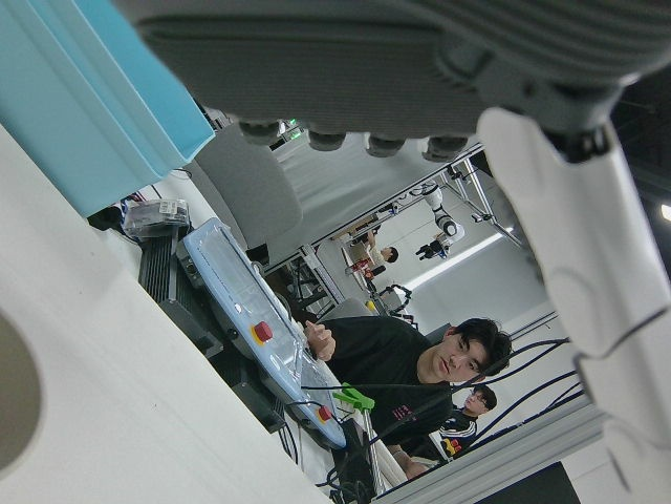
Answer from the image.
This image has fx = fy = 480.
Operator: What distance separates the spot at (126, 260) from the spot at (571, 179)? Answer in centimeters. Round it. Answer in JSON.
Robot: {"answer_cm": 69}
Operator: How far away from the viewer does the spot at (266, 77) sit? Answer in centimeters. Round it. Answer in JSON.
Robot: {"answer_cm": 9}
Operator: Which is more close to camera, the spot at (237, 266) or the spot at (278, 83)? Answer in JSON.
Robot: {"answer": "spot at (278, 83)"}
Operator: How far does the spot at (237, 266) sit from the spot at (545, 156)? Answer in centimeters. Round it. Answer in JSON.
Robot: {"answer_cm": 78}
